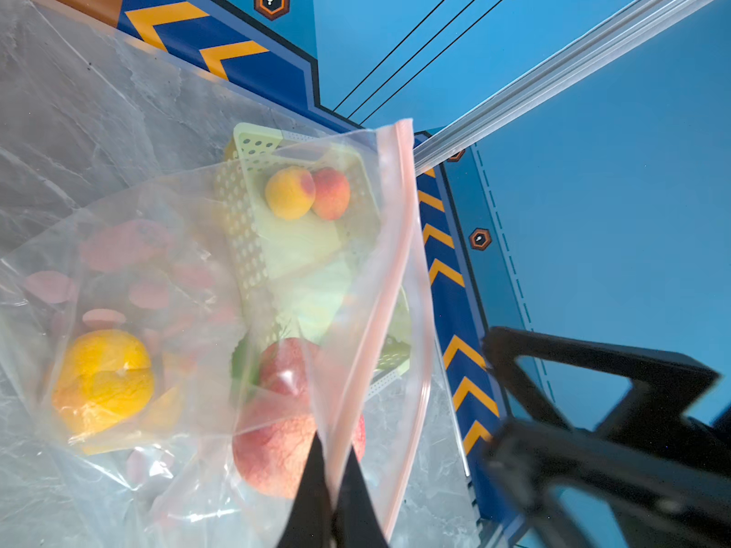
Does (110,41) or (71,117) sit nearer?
(71,117)

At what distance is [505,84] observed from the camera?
610mm

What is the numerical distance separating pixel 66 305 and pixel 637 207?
2.425 ft

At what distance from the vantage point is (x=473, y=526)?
0.568m

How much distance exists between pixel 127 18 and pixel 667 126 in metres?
0.751

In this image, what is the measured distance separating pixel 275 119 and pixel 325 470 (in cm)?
48.6

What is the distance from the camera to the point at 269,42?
1.320 ft

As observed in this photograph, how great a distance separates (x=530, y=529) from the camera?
8.9 cm

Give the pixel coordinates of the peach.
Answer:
(279, 451)

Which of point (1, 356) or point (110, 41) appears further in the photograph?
point (110, 41)

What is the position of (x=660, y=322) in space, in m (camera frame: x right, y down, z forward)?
(0.435, 0.067, 0.507)

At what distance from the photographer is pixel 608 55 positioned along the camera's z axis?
54.1cm

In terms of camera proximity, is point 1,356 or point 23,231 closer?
point 1,356

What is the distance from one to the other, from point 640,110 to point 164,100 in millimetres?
691

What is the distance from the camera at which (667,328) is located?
1.646 ft

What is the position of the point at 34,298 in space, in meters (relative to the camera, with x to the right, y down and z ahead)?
(-0.257, 0.018, 0.214)

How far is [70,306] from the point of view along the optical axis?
22.8 centimetres

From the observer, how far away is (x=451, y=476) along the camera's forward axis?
1.831ft
